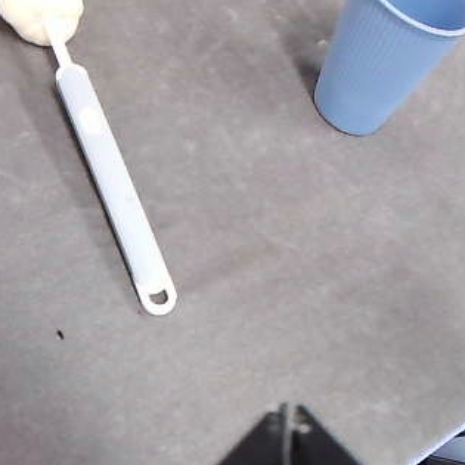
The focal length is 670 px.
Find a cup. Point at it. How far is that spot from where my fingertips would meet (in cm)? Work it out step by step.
Where the fingertips would meet: pixel (288, 428), depth ≈ 13.3 cm
Cup: pixel (377, 52), depth ≈ 41.7 cm
Ahead = object depth - fingertip depth = 41.7 - 13.3 = 28.4 cm
Right of the fingertips ≈ 5.5 cm
Down from the fingertips ≈ -17.7 cm
Distance = √(ahead² + right² + down²) = √(28.4² + 5.5² + (-17.7)²) = 33.9 cm
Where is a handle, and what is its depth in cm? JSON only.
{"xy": [105, 160], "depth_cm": 38.1}
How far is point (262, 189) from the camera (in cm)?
43.5
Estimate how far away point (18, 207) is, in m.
0.366
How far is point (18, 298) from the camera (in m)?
0.342
